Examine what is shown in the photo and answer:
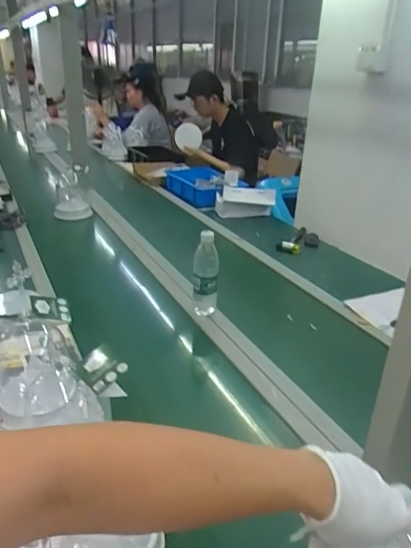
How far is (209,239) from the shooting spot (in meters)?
1.075

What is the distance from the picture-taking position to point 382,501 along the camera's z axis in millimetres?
408

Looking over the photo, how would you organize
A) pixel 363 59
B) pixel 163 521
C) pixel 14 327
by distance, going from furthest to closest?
pixel 363 59 > pixel 14 327 > pixel 163 521

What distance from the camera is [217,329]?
1141mm

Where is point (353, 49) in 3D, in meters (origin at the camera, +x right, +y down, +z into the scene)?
(0.507, -0.769, 1.473)

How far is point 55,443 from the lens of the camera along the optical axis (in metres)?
0.293

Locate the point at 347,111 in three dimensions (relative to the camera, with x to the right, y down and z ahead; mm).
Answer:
(531, -610, 1614)

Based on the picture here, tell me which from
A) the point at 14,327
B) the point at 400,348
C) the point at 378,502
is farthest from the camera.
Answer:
the point at 14,327

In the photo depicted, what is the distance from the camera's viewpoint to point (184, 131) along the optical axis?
2499 mm

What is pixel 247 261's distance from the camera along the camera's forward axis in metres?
1.441

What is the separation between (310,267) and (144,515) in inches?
53.91

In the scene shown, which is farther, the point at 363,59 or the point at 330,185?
the point at 330,185

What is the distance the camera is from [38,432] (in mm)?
301

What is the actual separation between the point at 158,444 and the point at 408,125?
1.719 m

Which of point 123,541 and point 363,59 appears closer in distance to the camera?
point 123,541

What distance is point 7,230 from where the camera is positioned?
5.421ft

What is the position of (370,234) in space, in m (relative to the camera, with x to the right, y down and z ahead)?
(0.726, -0.176, 1.898)

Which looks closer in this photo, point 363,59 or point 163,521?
point 163,521

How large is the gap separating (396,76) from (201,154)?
1330 mm

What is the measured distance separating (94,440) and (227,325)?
83.2 centimetres

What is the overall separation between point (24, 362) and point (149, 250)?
0.746 m

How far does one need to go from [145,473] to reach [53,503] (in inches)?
2.40

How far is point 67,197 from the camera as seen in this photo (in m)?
2.056
